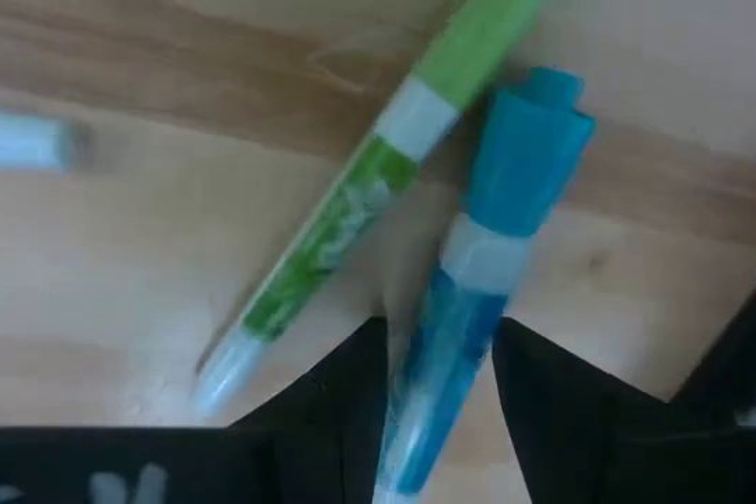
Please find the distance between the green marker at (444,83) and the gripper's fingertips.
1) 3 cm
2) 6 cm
2
